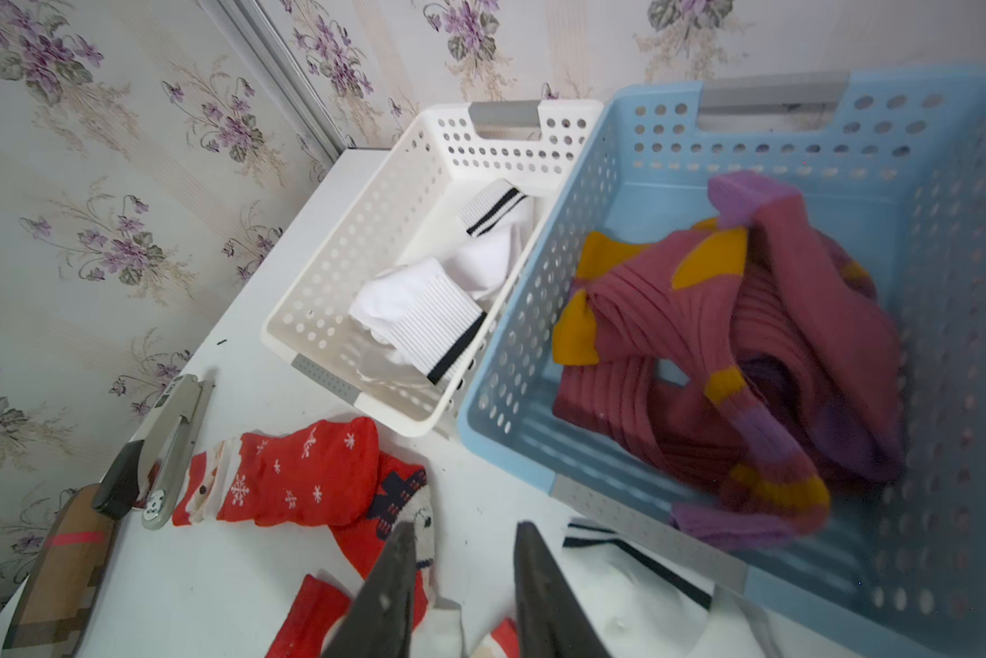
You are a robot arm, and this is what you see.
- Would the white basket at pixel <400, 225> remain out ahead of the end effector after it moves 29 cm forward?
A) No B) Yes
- B
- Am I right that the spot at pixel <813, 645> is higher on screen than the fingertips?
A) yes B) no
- B
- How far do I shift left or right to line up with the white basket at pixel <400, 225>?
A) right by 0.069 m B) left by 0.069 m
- B
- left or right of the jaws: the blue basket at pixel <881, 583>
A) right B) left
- A
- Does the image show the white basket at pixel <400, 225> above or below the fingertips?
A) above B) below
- A
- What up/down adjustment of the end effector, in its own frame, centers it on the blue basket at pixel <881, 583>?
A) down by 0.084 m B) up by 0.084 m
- A
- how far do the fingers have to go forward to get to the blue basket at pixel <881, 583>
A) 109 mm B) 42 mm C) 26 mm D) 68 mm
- B
